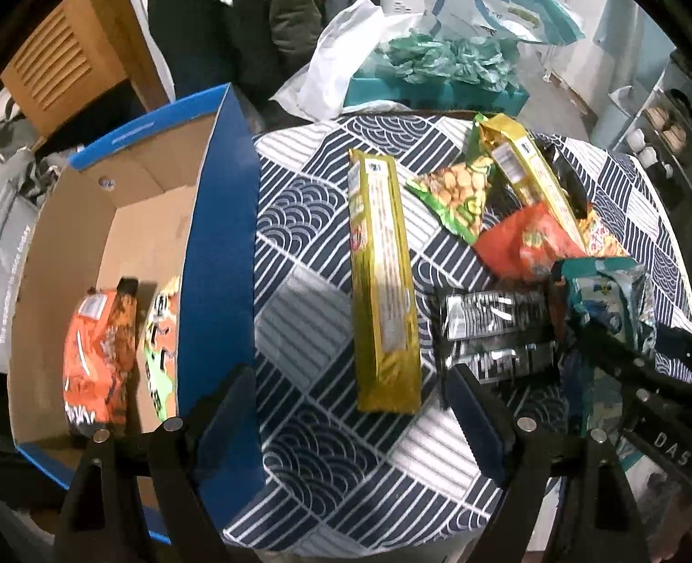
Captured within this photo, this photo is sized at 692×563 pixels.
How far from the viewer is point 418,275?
0.722ft

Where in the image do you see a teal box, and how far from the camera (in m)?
(434, 95), 0.355 m

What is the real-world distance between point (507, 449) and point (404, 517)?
0.148m

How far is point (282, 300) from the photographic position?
217mm

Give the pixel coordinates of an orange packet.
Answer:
(99, 357)

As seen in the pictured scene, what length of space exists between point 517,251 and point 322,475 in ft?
0.710

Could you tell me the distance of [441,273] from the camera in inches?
8.81

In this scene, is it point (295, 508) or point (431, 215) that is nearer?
point (295, 508)

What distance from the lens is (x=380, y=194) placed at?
0.205m

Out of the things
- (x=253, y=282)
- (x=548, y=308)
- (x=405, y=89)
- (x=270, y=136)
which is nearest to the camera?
(x=548, y=308)

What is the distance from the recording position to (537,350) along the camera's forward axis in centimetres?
16.4

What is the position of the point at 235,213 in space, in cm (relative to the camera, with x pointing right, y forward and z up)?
(-8.1, 19.0, 5.0)

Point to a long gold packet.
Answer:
(383, 279)

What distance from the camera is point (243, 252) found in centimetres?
20.5

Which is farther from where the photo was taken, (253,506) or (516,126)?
(516,126)

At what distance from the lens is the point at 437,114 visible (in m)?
0.389

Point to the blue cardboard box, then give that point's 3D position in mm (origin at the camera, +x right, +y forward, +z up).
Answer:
[223, 256], at (-76, 163, 16)

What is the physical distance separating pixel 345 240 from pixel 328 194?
1.92 inches

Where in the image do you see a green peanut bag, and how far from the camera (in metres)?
(461, 196), 0.217 metres

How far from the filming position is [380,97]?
356mm

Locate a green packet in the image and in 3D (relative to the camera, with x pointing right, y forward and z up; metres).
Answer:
[161, 348], at (-0.125, 0.156, -0.044)

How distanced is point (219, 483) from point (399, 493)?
0.398ft

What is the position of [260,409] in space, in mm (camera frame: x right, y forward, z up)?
(-65, 190, -96)
